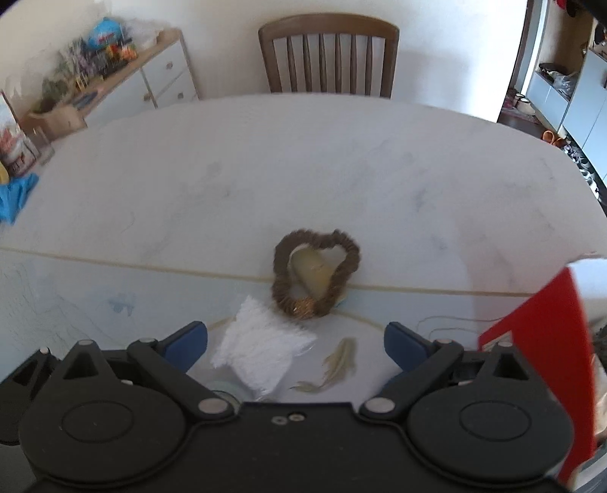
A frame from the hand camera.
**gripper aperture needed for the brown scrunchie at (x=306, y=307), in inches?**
2.2 in

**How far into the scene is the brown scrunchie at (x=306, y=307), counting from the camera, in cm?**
18.7 cm

